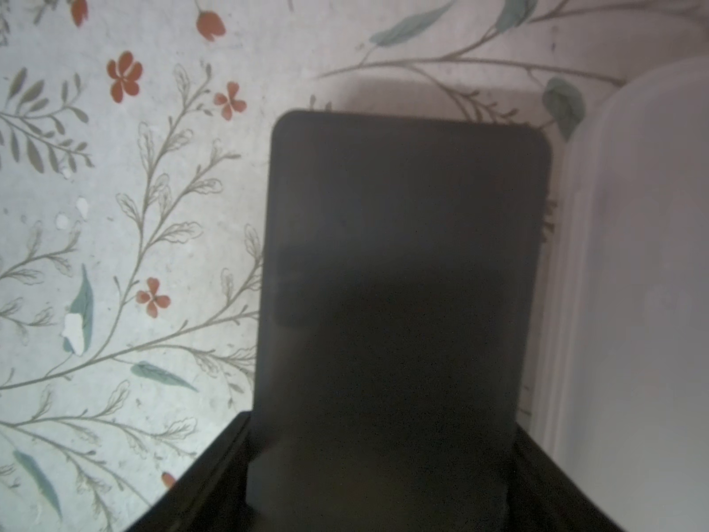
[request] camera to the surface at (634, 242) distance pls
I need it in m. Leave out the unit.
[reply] 0.083
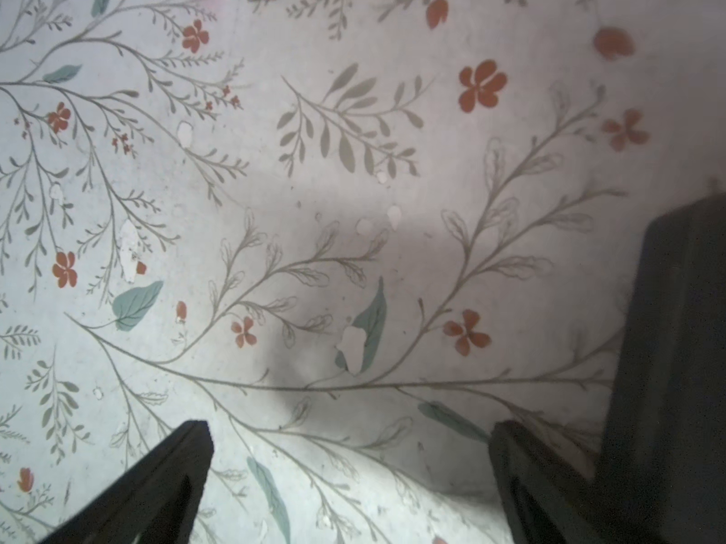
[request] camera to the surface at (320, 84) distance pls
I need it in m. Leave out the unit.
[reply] 0.120
